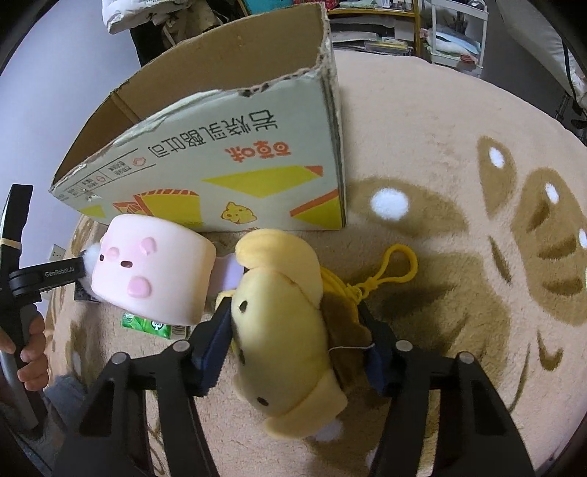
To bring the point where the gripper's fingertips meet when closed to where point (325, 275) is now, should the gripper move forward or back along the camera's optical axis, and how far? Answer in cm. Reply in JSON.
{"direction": "back", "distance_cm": 2.1}

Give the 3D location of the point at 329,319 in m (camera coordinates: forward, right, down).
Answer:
(0.089, 0.015, 0.031)

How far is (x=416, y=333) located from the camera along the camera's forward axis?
4.42 inches

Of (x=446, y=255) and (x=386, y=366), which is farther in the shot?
(x=446, y=255)

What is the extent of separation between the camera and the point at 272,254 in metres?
0.101

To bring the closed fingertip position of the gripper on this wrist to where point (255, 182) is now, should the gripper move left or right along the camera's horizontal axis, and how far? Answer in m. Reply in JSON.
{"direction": "left", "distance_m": 0.018}

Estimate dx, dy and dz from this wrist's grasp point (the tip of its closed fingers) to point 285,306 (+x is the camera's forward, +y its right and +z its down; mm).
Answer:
(-41, -4, -11)

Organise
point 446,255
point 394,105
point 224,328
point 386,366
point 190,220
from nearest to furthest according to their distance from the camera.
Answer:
point 386,366
point 224,328
point 446,255
point 190,220
point 394,105

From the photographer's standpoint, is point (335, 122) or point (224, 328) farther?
point (224, 328)

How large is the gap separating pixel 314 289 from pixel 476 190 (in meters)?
0.151

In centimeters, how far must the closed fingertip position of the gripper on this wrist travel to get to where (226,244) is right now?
7.4

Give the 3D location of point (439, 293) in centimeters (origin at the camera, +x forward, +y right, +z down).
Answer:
(11.6, 9.1, 3.1)

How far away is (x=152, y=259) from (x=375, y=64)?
0.349m

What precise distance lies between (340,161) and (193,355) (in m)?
0.094

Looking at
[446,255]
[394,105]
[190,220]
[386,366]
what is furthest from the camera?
[394,105]

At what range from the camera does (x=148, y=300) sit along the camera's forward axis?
9.0cm

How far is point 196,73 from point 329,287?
0.731ft

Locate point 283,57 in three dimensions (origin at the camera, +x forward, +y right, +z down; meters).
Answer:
(0.145, -0.007, -0.160)

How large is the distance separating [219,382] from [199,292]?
0.072 meters

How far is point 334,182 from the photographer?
9.9 centimetres

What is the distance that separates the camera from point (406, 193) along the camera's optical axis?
0.146m

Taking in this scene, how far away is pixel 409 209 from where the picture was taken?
0.463 feet

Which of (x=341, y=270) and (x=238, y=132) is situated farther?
(x=341, y=270)

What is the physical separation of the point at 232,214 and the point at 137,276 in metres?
0.069

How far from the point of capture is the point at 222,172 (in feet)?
0.314

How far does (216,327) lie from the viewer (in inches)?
3.33

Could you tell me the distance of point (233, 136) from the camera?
7.3cm
